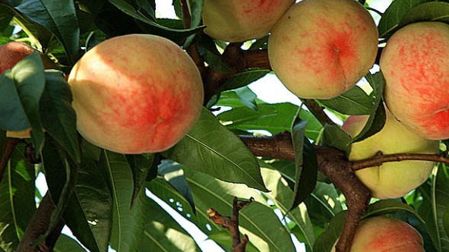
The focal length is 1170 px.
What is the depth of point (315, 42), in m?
0.758
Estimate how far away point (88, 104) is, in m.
0.665
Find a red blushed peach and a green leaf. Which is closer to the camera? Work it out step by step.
Red blushed peach: pixel (136, 93), depth ≈ 66.8 cm
Green leaf: pixel (124, 212), depth ≈ 74.4 cm
Compare the depths: 66.8 < 74.4
Closer to the camera: red blushed peach
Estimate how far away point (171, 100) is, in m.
0.673
